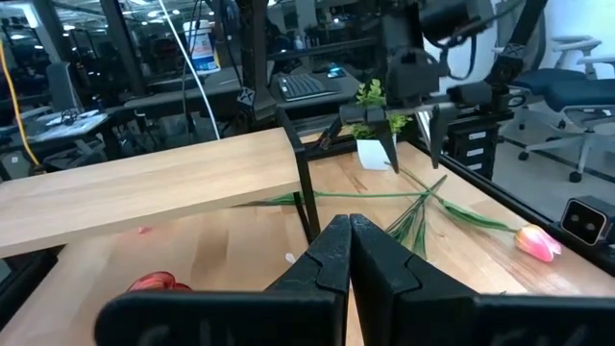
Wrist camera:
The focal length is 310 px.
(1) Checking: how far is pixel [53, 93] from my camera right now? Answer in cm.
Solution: 246.5
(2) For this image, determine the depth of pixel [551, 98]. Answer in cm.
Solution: 202.6
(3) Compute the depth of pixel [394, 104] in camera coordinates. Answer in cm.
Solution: 40.1
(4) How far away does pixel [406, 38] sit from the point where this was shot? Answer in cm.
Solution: 39.2
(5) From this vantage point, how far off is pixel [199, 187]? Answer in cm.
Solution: 32.9
